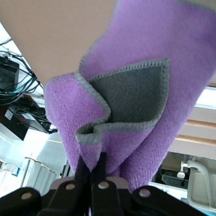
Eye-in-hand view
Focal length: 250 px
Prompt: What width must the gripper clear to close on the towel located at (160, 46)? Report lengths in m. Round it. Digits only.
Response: 0.09

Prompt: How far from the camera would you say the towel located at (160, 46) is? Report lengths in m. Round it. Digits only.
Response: 0.20

